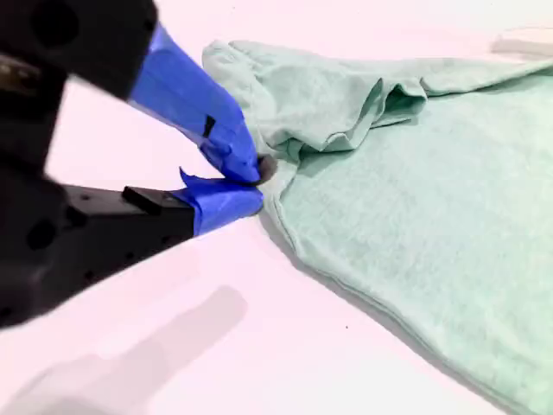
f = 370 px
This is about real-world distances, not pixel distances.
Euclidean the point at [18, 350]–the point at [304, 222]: 116 mm.
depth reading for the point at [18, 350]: 131 mm.
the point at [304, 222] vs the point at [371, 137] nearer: The point at [304, 222].
